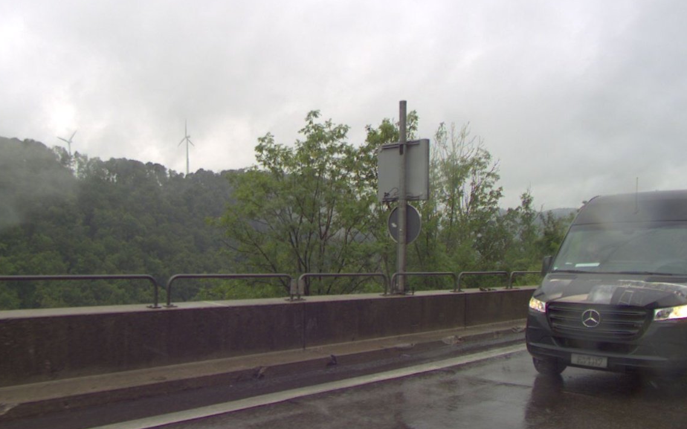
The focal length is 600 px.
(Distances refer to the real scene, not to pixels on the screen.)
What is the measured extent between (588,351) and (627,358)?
427mm

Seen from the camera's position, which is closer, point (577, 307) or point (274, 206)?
point (577, 307)

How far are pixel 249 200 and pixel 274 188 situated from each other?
2246mm

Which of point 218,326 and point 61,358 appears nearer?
point 61,358

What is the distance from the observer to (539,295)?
8649mm

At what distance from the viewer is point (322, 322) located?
9464 mm

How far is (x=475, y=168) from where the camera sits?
126 feet

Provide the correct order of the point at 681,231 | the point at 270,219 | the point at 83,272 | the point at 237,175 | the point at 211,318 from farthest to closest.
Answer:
the point at 237,175 → the point at 270,219 → the point at 681,231 → the point at 211,318 → the point at 83,272

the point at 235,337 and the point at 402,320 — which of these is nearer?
the point at 235,337

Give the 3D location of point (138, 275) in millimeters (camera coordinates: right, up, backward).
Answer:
(-2516, -714, -7044)

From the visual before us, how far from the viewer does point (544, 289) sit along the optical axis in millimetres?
8561

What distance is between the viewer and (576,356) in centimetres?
782

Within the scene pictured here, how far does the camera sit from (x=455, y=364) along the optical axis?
9.12 metres

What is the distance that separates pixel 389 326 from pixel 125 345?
17.6 feet

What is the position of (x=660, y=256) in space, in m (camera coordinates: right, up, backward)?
(4.50, -0.61, -9.48)

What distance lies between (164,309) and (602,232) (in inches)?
270

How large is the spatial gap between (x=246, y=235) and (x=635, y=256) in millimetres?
12819

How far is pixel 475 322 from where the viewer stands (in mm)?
13206

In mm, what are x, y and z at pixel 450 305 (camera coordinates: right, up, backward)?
(2094, -1761, -12418)

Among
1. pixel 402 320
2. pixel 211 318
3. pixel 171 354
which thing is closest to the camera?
pixel 171 354

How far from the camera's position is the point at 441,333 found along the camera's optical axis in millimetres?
11455

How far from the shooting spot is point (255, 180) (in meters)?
18.0

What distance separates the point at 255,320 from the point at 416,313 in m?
4.16
